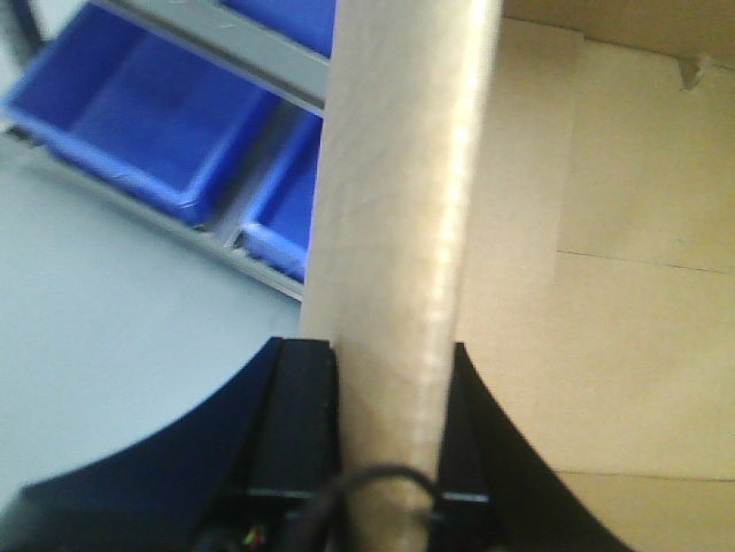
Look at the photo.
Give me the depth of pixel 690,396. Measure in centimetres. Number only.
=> 34
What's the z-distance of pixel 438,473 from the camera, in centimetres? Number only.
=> 8
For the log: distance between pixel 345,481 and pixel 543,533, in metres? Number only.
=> 0.03
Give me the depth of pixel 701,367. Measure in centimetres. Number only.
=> 35
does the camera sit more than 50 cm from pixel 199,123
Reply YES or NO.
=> YES.
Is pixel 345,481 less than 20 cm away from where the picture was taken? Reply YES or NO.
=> YES.
